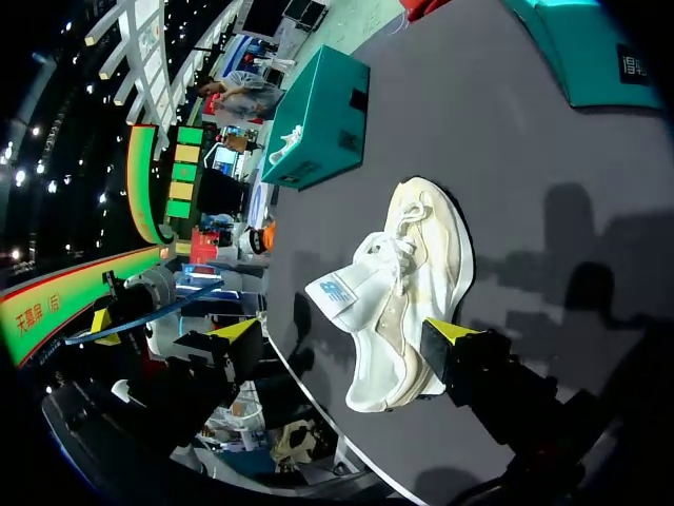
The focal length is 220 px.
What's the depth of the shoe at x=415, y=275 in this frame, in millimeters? Close to 217 mm.
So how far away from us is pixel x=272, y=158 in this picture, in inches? The camera is 24.1 in from pixel x=272, y=158.
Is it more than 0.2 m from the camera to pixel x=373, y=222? Yes.
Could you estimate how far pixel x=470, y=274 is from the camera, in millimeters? It's about 219 mm away.
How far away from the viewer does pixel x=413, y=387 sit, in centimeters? Roughly 19.7 cm.
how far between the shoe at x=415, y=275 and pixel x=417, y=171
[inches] It's about 7.0 in.
